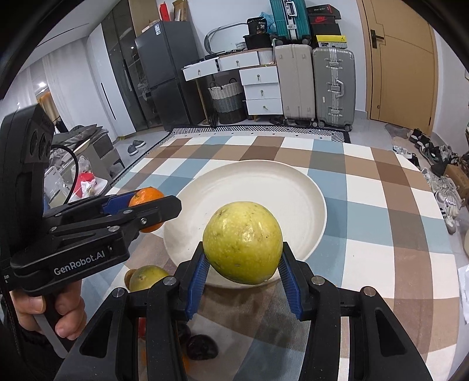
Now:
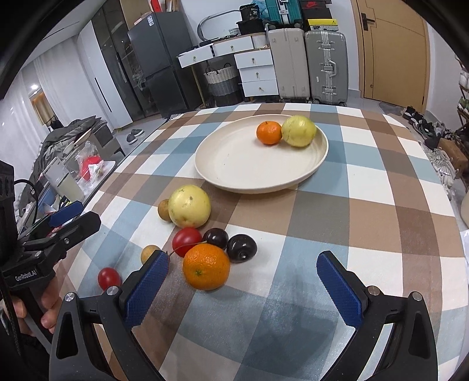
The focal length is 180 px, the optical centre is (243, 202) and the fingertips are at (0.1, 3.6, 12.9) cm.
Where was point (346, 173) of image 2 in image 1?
[344, 254]
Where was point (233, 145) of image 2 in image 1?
[214, 197]
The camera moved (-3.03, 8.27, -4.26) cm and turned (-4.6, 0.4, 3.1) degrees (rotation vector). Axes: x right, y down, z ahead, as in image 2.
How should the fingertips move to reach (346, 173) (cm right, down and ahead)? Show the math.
In image 1: (344, 254)
Lens distortion: too large to triangulate
Depth ≈ 23.1 cm
Right of the camera ≈ 15.2 cm
Down from the camera ≈ -4.4 cm
From the fingertips = (right, down, depth) - fingertips = (15.2, -4.4, 23.1) - (0.1, 3.6, 12.9) = (15.1, -8.0, 10.2) cm
Would closing now pinch that exact spot? no
